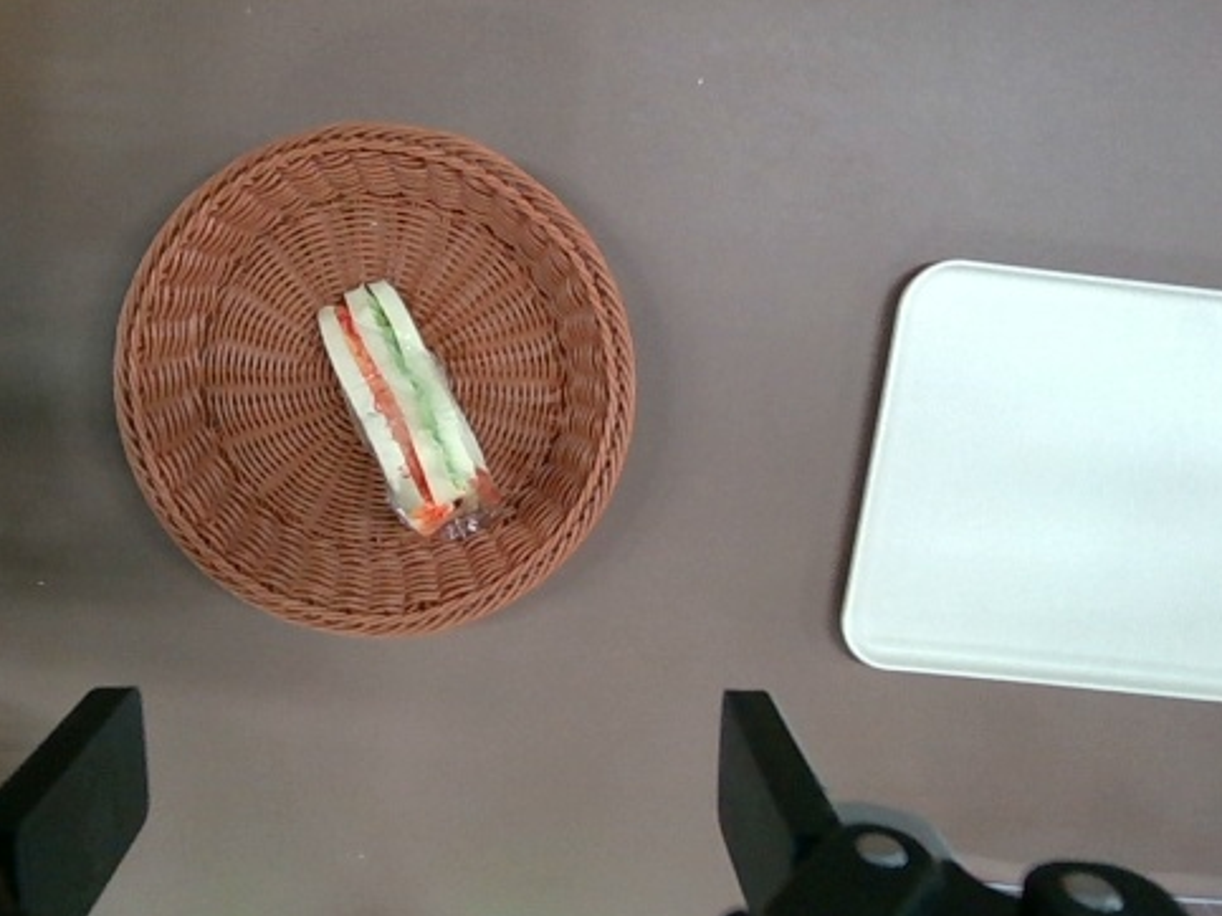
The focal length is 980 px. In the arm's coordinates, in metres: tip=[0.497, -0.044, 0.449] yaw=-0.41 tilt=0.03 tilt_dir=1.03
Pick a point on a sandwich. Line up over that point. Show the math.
Sandwich: at (408, 411)
Where the gripper would land: (486, 375)
Error right in the picture ≈ -0.039 m
Error up in the picture ≈ -0.008 m
Picture right, in the arm's axes = (cos(yaw), sin(yaw)) = (cos(-0.41), sin(-0.41)) = (0.917, -0.399)
Picture up, in the arm's axes = (-sin(yaw), cos(yaw)) = (0.399, 0.917)
Move = error right · picture right + error up · picture up = -0.039 · (0.917, -0.399) + (-0.008) · (0.399, 0.917) = (-0.039, 0.008) m
Target = tip + move = (0.497, -0.044) + (-0.039, 0.008) = (0.458, -0.036) m
Distance to move = √((-0.039)² + 0.008²) = 0.040 m
Already lined up (within 0.02 m)? 0.040 ≥ 0.02, so no
